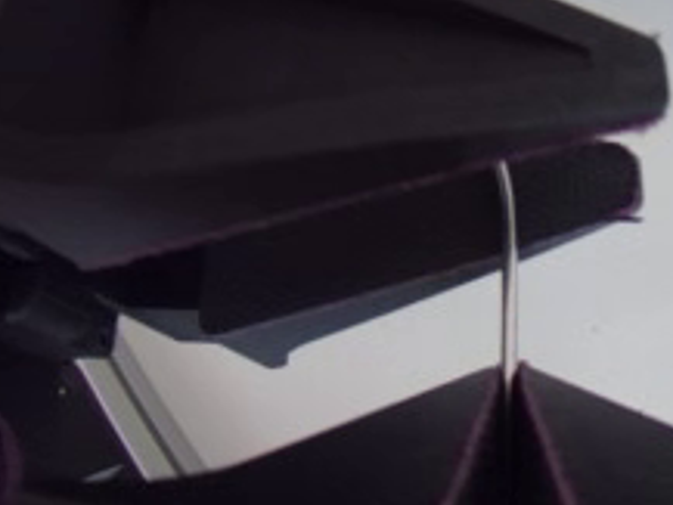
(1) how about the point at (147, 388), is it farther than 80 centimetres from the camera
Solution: No.
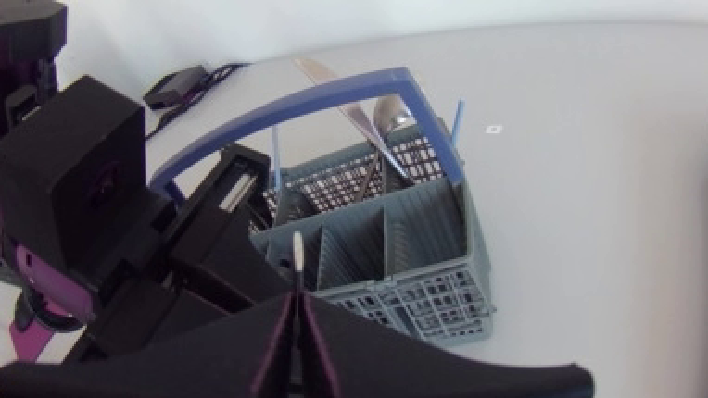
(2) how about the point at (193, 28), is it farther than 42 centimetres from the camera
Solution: Yes.
